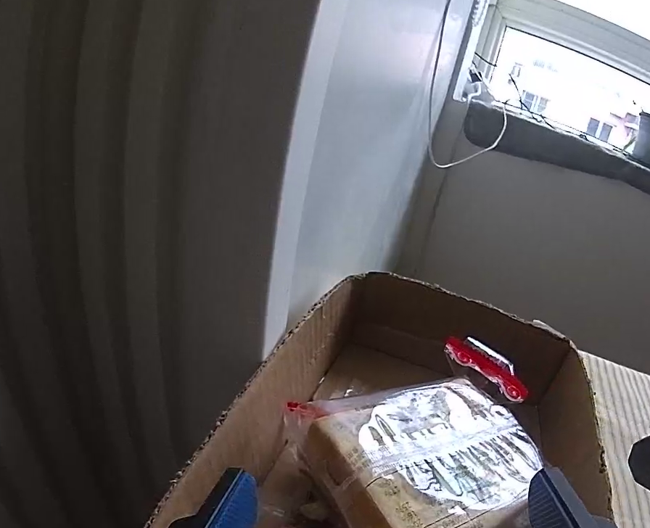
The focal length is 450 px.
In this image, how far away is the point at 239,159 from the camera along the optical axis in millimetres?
170

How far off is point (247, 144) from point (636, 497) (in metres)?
0.320

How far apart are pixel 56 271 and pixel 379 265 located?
0.436m

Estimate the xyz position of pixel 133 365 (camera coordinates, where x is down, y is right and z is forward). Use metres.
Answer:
(0.054, -0.116, 0.244)

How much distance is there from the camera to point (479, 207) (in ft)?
2.561

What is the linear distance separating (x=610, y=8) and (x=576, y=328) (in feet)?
3.928

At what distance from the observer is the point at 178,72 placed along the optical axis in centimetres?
16.7

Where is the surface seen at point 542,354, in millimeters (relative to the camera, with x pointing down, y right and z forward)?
(60, 153, 282)

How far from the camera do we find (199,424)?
0.243 m

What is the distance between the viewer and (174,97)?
172 mm

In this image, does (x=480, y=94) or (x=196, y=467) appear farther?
(x=480, y=94)

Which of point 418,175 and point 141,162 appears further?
point 418,175

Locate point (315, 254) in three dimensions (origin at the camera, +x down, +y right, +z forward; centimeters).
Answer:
(-0.6, -0.6, 27.4)

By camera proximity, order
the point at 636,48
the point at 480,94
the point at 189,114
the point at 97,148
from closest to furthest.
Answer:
the point at 189,114 < the point at 97,148 < the point at 480,94 < the point at 636,48

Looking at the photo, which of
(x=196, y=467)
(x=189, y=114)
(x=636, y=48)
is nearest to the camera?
(x=196, y=467)

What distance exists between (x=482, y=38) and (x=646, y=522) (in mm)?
1465

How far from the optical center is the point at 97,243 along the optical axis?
21.7 cm

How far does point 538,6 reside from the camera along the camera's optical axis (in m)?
1.204

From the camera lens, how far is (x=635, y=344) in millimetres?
736

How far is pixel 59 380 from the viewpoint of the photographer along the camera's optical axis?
24.2cm

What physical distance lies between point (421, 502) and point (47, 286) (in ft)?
0.741

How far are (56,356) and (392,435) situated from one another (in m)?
0.207

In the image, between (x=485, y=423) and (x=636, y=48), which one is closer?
(x=485, y=423)
